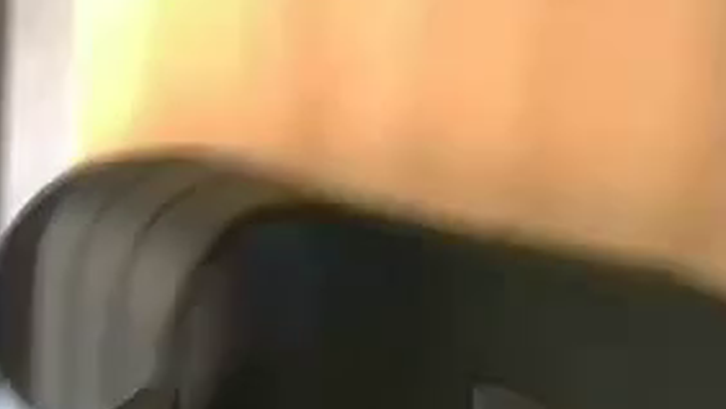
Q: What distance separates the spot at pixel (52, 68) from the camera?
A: 164.0 cm
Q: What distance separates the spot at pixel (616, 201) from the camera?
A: 21.2 cm
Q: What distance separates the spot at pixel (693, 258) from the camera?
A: 20.4 cm
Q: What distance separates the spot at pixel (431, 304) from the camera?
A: 20.6 cm
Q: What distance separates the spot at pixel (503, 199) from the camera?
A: 22.7 cm
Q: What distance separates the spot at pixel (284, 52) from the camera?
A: 25.7 cm
